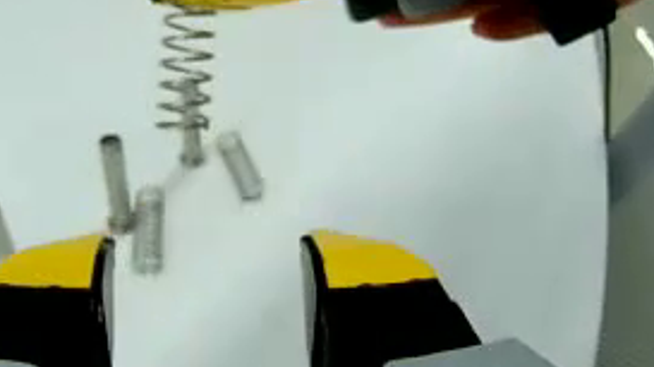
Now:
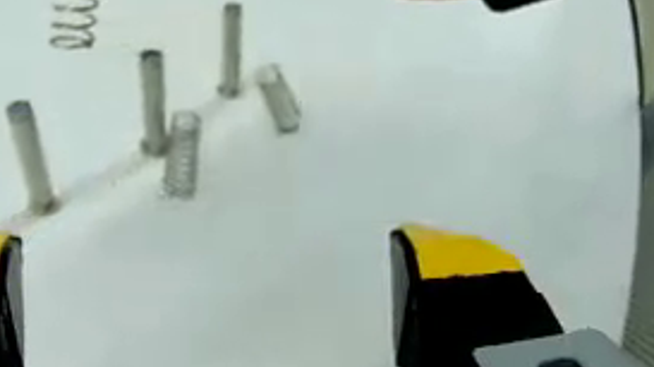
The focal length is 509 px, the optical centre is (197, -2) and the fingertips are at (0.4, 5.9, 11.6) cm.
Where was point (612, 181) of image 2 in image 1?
[580, 224]
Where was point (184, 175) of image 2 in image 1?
[151, 251]
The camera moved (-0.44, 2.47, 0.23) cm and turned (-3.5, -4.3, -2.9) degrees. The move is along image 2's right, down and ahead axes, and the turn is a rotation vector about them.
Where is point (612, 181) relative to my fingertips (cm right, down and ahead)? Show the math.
Match in image 1: (580, 224)
Lens distortion: too large to triangulate
Depth ≈ 20.2 cm
Right of the camera ≈ 23.4 cm
Down from the camera ≈ 10.3 cm
From the fingertips = (right, down, depth) − fingertips = (23.4, 10.3, 20.2) − (0.4, 5.9, 11.6) = (23.0, 4.4, 8.6) cm
Between the fingers? no
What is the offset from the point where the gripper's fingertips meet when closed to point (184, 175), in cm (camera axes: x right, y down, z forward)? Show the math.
Match in image 1: (151, 251)
Lens distortion: too large to triangulate
Depth ≈ 23.7 cm
Right of the camera ≈ -0.6 cm
Down from the camera ≈ 8.6 cm
From the fingertips = (right, down, depth) − fingertips = (-0.6, 8.6, 23.7) − (0.4, 5.9, 11.6) = (-1.0, 2.7, 12.1) cm
Between the fingers? no
